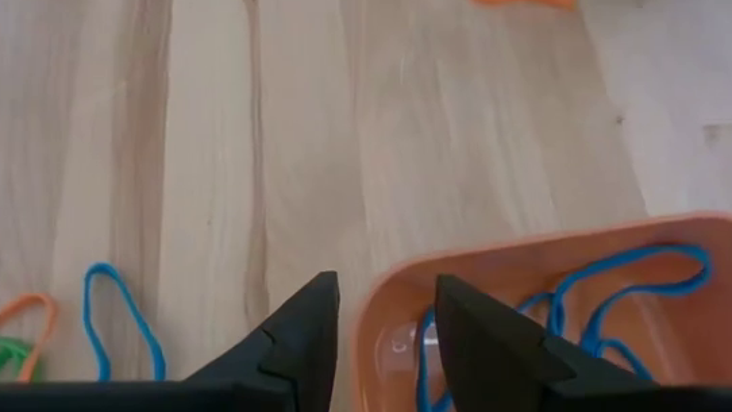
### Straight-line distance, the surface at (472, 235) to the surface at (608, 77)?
12.6 cm

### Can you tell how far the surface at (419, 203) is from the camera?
21.1 cm

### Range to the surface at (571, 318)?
19.4 cm

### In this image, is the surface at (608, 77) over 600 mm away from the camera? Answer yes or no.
no

